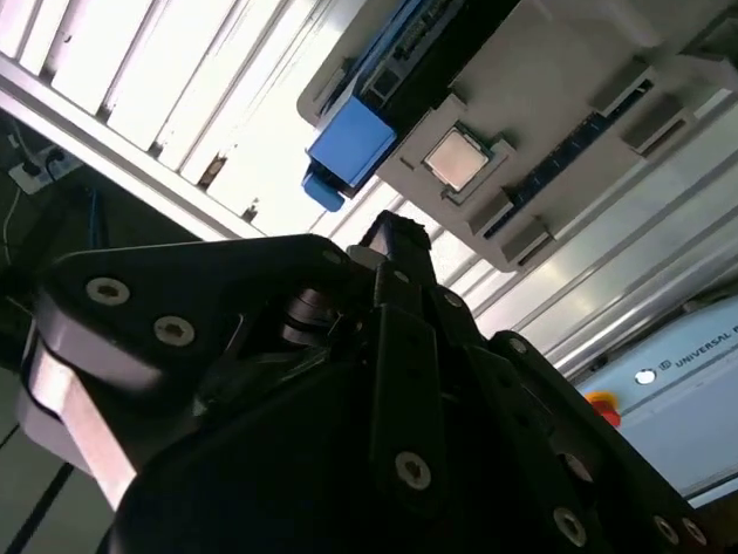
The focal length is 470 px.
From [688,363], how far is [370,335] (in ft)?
1.307

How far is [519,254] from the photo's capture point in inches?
13.22

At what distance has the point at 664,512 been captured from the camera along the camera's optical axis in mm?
86

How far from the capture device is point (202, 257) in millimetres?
96

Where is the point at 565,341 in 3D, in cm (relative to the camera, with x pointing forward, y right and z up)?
(41.7, 17.6, -5.8)

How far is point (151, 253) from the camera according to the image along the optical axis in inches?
3.55

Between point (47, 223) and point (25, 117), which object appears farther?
point (47, 223)

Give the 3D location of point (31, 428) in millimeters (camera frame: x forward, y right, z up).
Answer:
(87, -64, -29)

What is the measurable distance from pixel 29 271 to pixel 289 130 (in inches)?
53.92

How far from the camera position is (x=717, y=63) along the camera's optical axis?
10.04 inches

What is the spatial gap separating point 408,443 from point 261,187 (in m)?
0.305

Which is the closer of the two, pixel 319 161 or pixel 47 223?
pixel 319 161

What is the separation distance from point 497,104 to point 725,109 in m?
0.157

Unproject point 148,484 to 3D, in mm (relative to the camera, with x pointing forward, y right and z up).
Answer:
(54, -26, -24)

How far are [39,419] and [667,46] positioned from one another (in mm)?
355

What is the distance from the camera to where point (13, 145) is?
1.147 metres

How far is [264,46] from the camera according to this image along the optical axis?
0.295 metres

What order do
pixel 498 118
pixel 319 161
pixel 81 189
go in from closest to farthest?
pixel 319 161 < pixel 498 118 < pixel 81 189

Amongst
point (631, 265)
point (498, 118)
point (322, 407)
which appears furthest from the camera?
point (631, 265)

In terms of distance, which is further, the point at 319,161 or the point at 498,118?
the point at 498,118

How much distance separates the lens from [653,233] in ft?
1.179

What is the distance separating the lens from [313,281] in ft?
0.366

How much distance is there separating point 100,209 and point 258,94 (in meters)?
1.102
